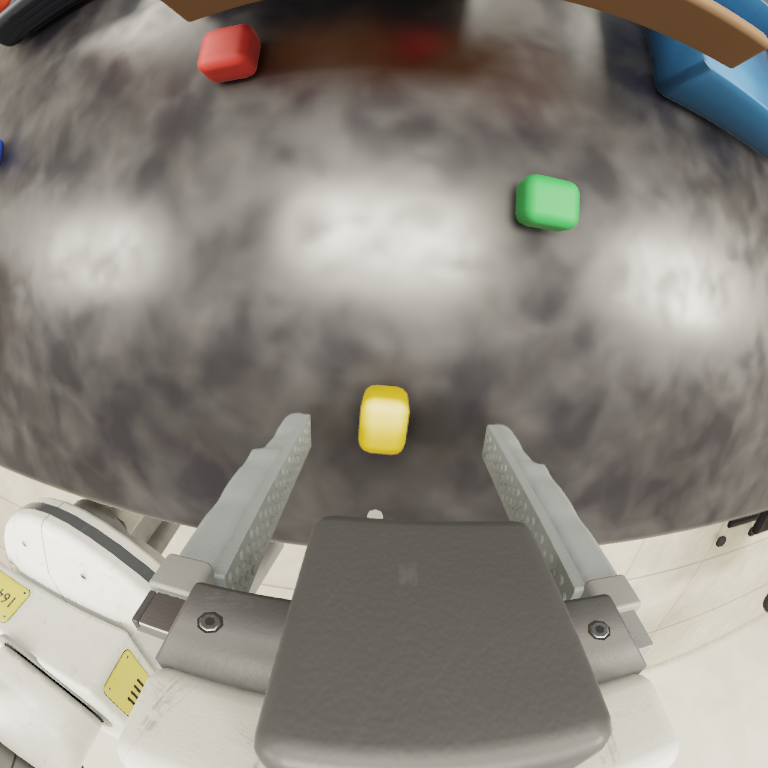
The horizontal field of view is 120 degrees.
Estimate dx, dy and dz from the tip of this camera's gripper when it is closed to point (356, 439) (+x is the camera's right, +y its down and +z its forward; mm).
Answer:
(-21, 6, 29)

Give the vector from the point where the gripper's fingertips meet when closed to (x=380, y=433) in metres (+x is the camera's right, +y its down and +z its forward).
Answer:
(-0.008, -0.002, -0.003)

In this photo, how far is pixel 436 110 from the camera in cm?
14.3

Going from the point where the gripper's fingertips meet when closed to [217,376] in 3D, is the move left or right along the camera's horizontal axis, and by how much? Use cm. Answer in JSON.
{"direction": "left", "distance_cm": 9.8}

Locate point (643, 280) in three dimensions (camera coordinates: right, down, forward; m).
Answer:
(0.145, -0.058, 0.164)

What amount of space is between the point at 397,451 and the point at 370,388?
0.033m

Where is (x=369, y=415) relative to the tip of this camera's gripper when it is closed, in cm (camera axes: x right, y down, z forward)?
(-1.3, -1.0, -0.5)

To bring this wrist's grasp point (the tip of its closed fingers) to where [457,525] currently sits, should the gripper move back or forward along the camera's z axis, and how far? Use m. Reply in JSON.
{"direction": "back", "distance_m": 0.120}

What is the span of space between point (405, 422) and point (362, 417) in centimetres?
1.9

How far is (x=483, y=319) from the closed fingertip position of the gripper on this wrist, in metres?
0.071

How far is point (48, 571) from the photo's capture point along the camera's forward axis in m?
0.217

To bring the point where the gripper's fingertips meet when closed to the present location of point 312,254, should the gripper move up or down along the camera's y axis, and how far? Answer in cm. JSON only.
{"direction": "up", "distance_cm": 8.6}

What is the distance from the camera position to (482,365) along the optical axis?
0.595ft

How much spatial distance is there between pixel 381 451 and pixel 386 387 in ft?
0.103

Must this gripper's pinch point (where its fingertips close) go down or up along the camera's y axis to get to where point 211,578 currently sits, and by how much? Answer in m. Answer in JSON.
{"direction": "down", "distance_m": 0.020}

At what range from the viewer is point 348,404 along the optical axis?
190mm

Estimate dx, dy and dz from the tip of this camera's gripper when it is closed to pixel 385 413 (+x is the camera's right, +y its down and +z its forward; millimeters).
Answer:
(-6, -11, -6)

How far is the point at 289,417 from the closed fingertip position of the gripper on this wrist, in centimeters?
5.0

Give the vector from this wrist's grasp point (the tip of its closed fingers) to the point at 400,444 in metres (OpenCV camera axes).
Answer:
(0.001, 0.004, 0.000)

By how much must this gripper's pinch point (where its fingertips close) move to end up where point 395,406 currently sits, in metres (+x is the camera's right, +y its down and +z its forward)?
(-0.002, -0.014, -0.006)
